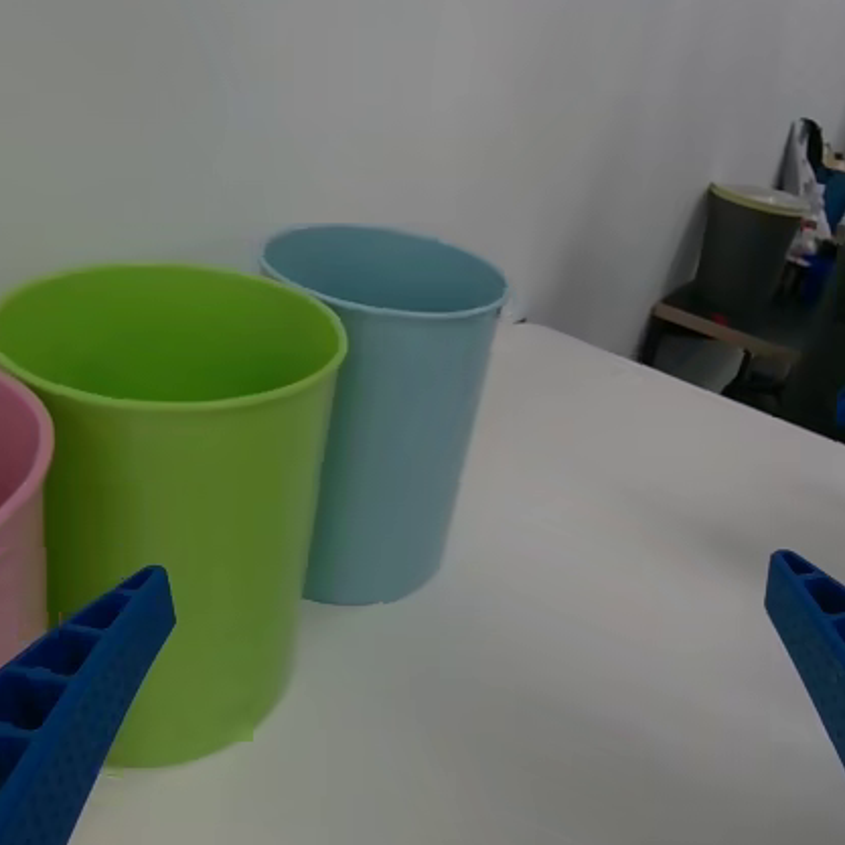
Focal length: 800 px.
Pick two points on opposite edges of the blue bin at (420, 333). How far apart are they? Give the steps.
Physical span ≈ 25.6 cm
Edges: (377, 229), (425, 581)
Apparent span = √((425 - 377)² + (581 - 229)²) = 355 px
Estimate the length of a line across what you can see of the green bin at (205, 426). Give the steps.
Physical span ≈ 26.0 cm
Edges: (151, 266), (253, 725)
Apparent span = √((253 - 151)² + (725 - 266)²) = 470 px
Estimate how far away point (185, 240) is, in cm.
54.2
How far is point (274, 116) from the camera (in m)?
0.574
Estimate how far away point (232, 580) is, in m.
0.378
